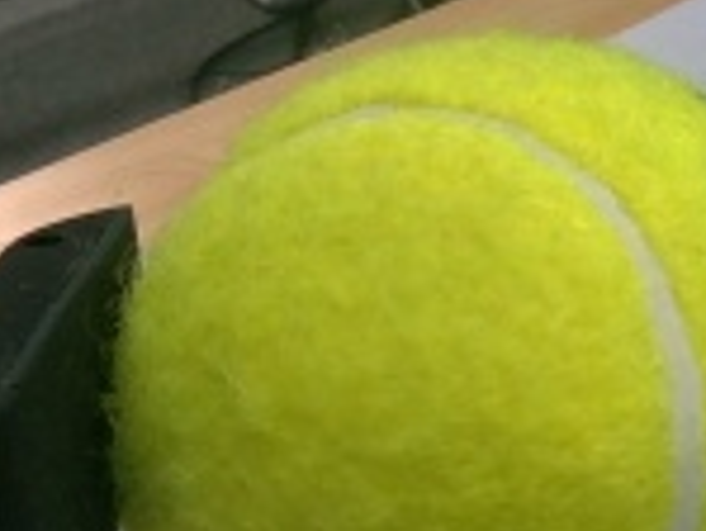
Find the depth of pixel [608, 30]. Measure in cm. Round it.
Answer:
62
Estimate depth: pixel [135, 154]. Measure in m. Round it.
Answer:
0.51
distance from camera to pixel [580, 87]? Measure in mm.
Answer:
87
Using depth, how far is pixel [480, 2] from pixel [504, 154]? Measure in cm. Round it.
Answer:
57
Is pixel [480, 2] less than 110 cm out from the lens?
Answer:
yes
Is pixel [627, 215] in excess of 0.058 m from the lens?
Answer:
yes
